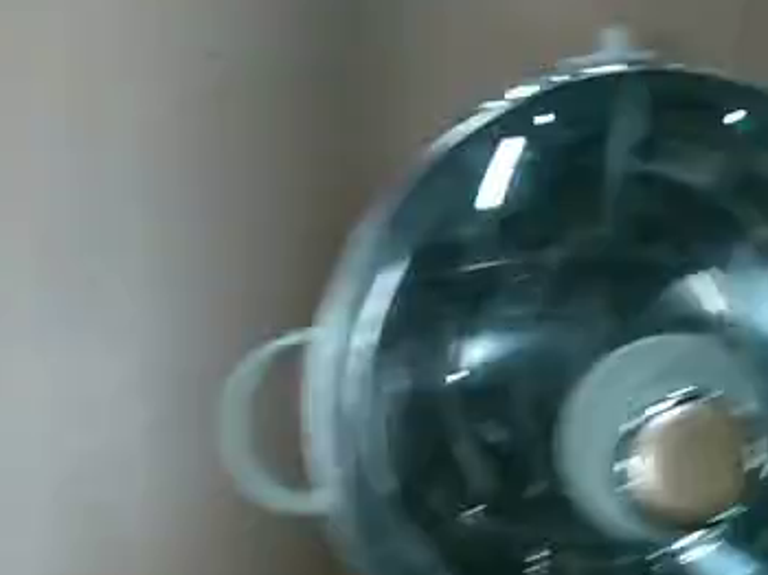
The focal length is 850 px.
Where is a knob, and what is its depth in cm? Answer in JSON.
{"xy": [676, 459], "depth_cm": 24.3}
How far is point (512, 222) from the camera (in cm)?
33.0
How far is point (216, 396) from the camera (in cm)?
42.9
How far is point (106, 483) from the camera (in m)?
0.432
